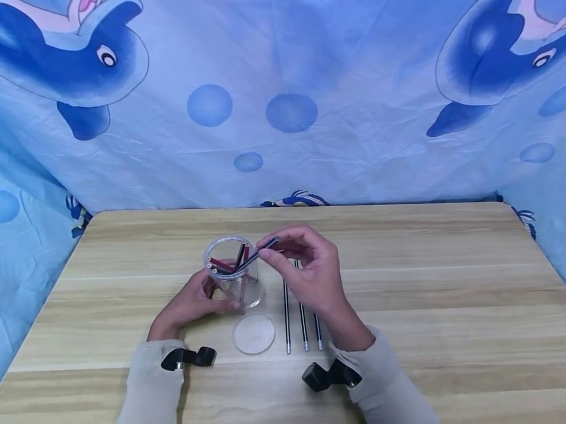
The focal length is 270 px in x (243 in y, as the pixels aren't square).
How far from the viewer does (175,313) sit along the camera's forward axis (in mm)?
432

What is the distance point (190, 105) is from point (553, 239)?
2.518 ft

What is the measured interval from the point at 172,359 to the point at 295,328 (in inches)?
7.88

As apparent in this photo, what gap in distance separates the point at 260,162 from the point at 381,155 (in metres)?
0.245

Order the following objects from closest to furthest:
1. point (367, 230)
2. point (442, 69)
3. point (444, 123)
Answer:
1. point (442, 69)
2. point (444, 123)
3. point (367, 230)

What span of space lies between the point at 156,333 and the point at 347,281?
0.345 metres

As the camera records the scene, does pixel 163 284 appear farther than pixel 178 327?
Yes

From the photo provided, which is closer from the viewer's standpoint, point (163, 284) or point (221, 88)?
point (221, 88)

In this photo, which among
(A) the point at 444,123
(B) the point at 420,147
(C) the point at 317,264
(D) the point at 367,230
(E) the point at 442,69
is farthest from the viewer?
(D) the point at 367,230

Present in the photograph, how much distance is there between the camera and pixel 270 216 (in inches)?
25.96

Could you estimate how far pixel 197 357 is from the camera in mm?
429

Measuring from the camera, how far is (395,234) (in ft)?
1.959

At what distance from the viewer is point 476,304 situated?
1.640 ft

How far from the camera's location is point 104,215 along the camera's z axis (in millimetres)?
673

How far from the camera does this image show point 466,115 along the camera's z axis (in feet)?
1.505

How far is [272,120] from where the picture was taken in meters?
0.479

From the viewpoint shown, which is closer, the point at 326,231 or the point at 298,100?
the point at 298,100

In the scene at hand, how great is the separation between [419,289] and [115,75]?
0.640m

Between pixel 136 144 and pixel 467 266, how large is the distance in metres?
0.692

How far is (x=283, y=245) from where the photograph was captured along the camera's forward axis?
0.359 meters

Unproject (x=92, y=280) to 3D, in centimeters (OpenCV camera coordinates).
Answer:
(-37.6, 15.0, 56.2)

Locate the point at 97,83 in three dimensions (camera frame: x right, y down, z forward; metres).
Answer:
(-0.264, -0.204, 0.406)

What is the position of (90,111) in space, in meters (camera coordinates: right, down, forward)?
(-0.296, -0.173, 0.439)
